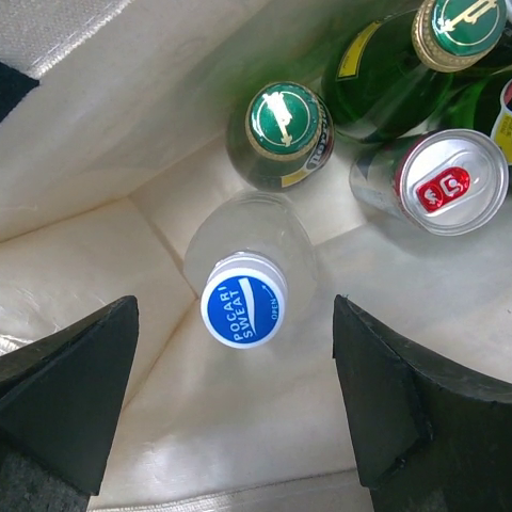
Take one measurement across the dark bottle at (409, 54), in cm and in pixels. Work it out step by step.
Real size ≈ 4.9 cm
Endpoints: (376, 21), (447, 92)
Size in the image = √((447 − 376)² + (92 − 21)²) = 100 px
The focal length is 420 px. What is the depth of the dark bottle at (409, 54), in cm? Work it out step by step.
Depth = focal length × real size / size in the image = 420 × 4.9 / 100 = 20.6 cm
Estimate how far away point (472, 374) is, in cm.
8.0
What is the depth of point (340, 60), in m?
0.227
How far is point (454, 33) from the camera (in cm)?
14.0
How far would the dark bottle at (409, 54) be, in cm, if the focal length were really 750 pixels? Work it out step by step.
Depth = focal length × real size / size in the image = 750 × 4.9 / 100 = 36.8 cm
